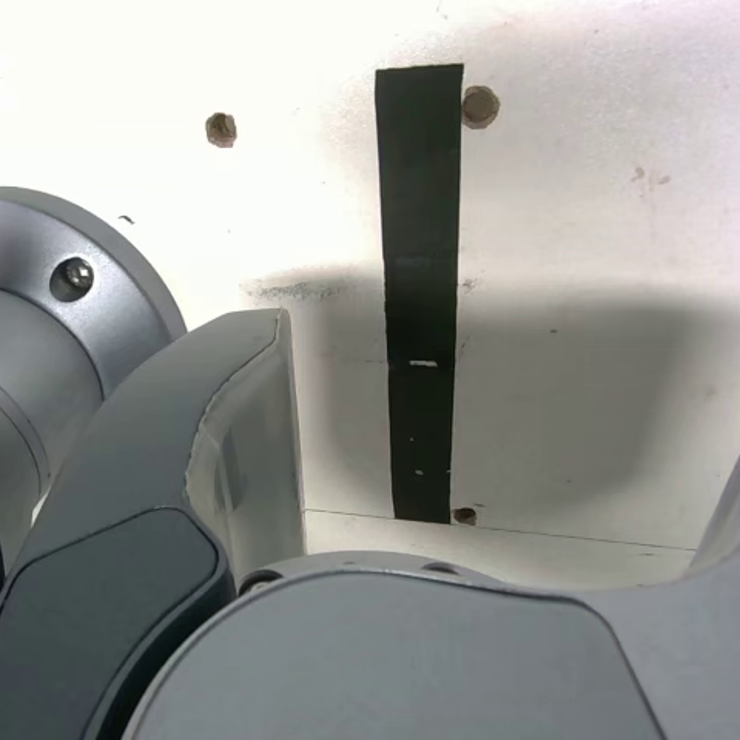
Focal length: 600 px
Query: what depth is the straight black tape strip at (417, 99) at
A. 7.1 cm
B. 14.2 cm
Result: B
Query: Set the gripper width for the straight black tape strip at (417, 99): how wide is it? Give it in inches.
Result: 0.7 in
